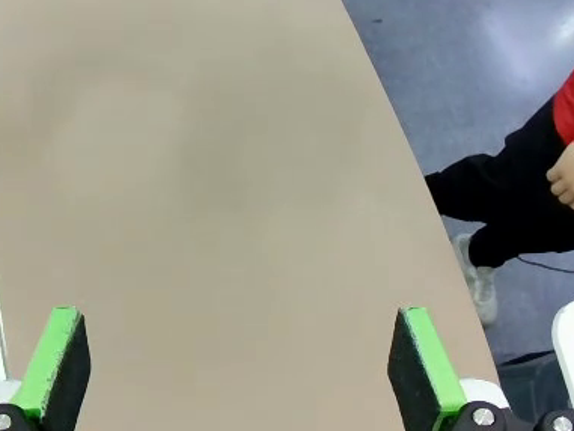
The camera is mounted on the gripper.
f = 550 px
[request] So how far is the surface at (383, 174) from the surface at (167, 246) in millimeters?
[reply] 318 millimeters.
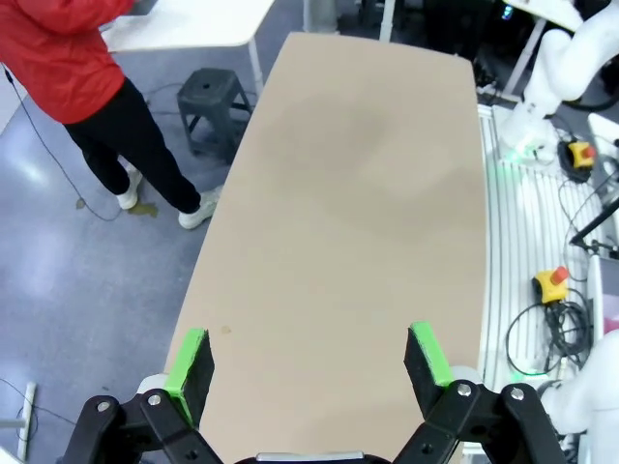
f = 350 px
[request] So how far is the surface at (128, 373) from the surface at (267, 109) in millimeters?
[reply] 1382 millimeters.
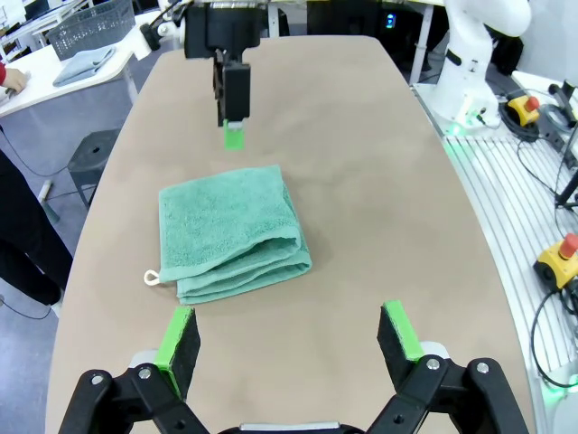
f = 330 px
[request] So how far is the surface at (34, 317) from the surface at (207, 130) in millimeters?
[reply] 1470 millimeters.
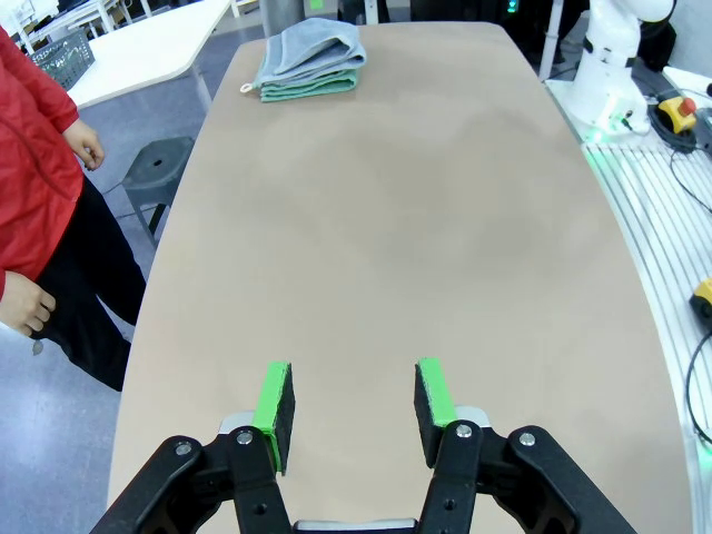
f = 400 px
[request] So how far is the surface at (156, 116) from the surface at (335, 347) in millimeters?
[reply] 2570 millimeters.
